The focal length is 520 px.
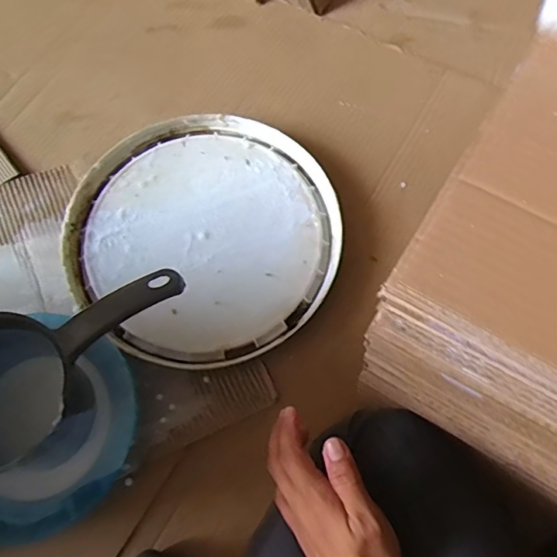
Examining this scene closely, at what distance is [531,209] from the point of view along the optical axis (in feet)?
1.067

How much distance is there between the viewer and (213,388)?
0.560m

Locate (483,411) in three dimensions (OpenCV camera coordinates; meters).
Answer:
(0.161, 0.105, 0.407)

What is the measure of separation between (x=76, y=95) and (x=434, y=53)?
49.2 cm

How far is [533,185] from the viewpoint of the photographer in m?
0.332

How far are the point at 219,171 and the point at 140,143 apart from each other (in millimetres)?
107

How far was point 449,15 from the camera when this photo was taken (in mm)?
746

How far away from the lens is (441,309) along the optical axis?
1.013 ft

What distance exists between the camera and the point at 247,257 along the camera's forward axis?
1.961 feet

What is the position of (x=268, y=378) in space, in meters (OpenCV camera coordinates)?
(-0.011, 0.109, 0.566)

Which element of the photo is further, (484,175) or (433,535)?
(433,535)

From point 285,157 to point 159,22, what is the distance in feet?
0.951

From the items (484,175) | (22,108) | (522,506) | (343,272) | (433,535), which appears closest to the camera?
(484,175)

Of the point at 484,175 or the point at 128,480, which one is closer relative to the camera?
the point at 484,175

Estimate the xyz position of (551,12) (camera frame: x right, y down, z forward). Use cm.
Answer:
(18.9, -18.5, 36.0)

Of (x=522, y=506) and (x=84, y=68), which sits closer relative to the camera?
(x=522, y=506)

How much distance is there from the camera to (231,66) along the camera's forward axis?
0.715m

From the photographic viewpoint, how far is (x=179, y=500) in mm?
524

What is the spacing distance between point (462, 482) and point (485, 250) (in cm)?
24.7

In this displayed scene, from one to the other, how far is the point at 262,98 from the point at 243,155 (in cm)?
10.9

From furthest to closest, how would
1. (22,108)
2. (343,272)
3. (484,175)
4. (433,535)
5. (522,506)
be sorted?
(22,108), (343,272), (522,506), (433,535), (484,175)

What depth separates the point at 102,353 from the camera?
1.787 ft

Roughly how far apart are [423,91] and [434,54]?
0.231ft
